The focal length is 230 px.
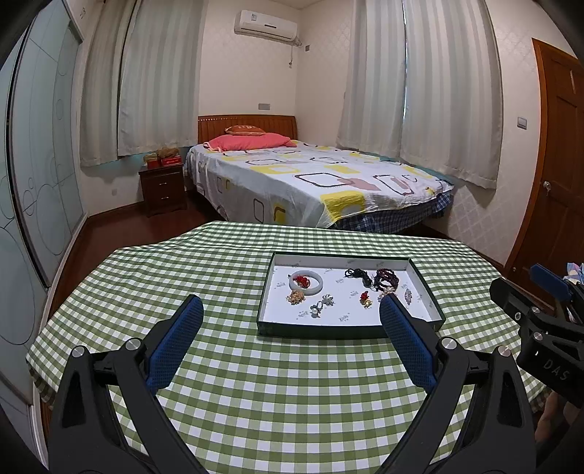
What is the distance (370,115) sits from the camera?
186.7 centimetres

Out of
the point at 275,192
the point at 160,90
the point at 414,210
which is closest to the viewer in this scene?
the point at 275,192

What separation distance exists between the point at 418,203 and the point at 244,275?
1.14 m

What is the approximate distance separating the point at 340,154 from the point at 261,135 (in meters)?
0.92

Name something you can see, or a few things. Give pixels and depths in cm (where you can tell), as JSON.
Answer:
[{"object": "white floor", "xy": [346, 307], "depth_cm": 40.3}, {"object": "pale jade bangle", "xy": [306, 280]}, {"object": "dark bead bracelet", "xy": [386, 278]}, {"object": "nightstand", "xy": [162, 189], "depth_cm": 195.1}, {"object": "green checked tablecloth", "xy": [292, 393], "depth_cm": 24.9}, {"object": "wooden door", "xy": [558, 146]}]

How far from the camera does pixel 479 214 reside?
4.487 feet

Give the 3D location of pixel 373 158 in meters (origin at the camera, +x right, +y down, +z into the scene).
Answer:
(0.764, -0.719, 1.924)

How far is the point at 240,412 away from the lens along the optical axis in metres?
0.22

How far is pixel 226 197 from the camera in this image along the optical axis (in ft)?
4.68

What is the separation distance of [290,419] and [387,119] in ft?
7.19

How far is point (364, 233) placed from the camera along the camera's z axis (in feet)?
2.38

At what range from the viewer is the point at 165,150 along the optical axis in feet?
6.31

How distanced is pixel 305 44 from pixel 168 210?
111.50 inches

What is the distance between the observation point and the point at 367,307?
0.40m

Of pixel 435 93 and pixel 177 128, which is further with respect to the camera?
pixel 177 128

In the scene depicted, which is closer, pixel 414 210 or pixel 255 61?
pixel 414 210

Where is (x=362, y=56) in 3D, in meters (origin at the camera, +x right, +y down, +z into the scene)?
(0.732, -1.840, 1.687)

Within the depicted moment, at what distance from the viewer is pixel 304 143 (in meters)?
2.92
